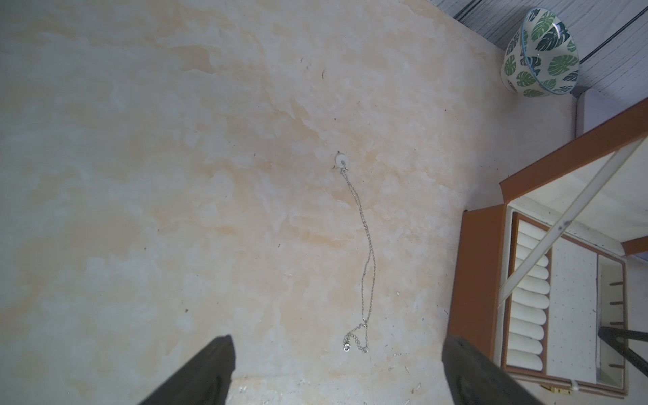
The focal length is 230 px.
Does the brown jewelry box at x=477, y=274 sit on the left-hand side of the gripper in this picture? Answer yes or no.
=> No
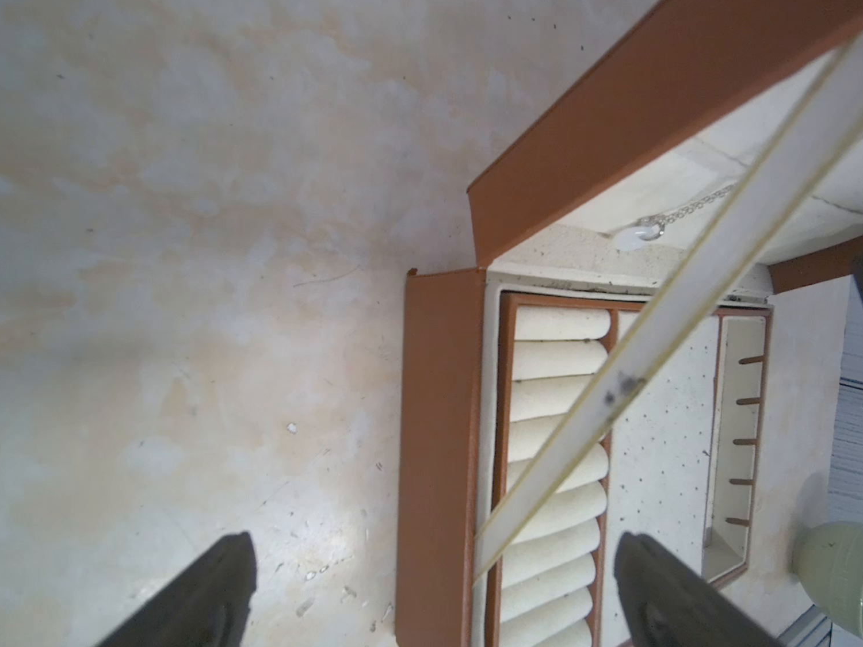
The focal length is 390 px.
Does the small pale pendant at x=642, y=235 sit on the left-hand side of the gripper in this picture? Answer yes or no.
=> No
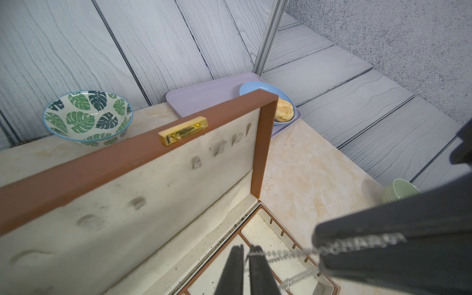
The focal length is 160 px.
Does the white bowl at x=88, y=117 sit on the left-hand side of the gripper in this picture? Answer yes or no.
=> Yes
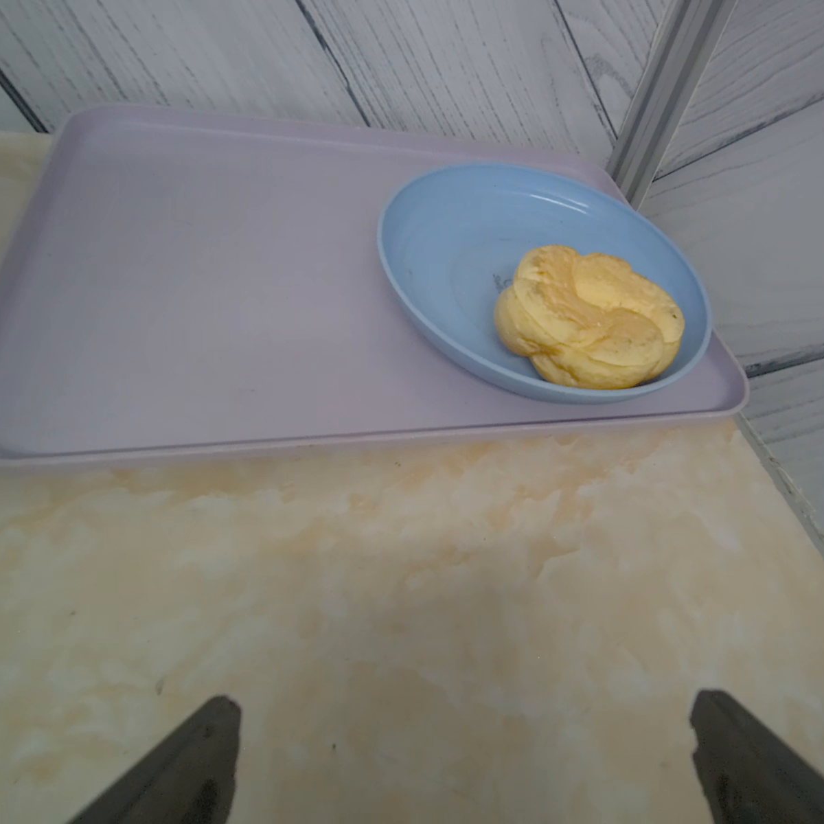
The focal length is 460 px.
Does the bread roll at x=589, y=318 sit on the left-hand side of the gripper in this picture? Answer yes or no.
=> No
